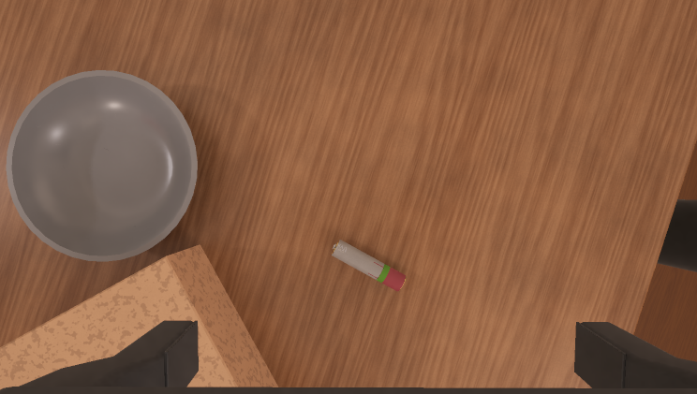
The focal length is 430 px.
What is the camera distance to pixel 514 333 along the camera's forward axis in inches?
10.02

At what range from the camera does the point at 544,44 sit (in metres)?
0.253

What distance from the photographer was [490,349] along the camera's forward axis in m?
0.255

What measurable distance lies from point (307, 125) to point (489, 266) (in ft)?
0.446

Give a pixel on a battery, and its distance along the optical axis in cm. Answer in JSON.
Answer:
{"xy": [368, 265], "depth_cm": 24.4}

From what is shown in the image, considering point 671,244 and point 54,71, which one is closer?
point 54,71

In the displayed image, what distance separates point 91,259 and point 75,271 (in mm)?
41

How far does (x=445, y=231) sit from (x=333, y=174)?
7.5 cm

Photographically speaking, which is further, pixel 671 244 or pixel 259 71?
pixel 671 244

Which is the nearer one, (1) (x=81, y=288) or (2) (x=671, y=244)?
(1) (x=81, y=288)

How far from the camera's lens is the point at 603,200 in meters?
0.254

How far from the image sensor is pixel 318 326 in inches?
10.04

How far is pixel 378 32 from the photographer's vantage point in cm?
25.3

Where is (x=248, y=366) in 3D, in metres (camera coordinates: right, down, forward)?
(-0.053, 0.091, 0.230)

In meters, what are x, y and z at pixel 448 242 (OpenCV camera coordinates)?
(0.059, 0.027, 0.254)

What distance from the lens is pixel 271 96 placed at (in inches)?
9.99

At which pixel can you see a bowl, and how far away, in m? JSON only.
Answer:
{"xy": [101, 166], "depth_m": 0.250}

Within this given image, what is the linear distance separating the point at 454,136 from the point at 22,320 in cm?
27.9

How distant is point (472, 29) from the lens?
25.3cm
